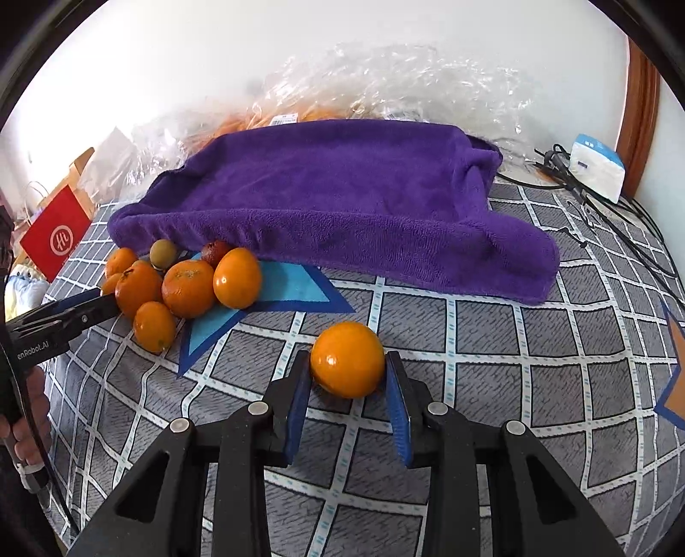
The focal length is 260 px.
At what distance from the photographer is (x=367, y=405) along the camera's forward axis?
0.112m

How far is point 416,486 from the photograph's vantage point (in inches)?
3.38

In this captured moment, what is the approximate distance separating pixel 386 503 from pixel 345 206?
195 mm

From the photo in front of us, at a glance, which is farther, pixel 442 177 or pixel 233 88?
pixel 233 88

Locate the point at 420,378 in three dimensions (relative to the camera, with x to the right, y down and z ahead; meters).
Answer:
(0.034, 0.041, 0.118)

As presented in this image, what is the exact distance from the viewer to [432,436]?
6.8 cm

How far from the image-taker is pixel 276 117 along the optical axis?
336 mm

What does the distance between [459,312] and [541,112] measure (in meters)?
0.446

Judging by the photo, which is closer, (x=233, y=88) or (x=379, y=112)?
(x=379, y=112)

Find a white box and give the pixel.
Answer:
(597,165)

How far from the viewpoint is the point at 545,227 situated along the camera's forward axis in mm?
170

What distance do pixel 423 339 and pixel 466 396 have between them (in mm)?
37

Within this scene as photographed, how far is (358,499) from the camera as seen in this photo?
0.277ft

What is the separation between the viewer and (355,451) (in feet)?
0.324

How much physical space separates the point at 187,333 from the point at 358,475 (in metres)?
0.131

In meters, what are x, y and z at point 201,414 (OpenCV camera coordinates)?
(-0.077, 0.064, 0.112)

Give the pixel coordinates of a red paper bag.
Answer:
[56,240]

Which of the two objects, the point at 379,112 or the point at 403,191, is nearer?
the point at 403,191

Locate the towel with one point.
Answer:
(334, 206)

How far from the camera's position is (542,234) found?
0.122m
